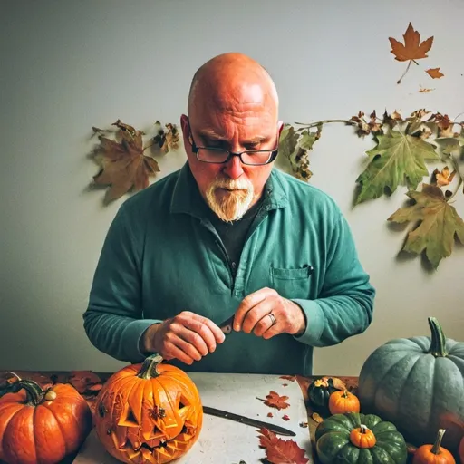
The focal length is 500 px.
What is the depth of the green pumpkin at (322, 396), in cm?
109.2
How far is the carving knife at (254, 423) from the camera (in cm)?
102.5
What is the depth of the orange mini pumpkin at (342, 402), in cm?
104.1
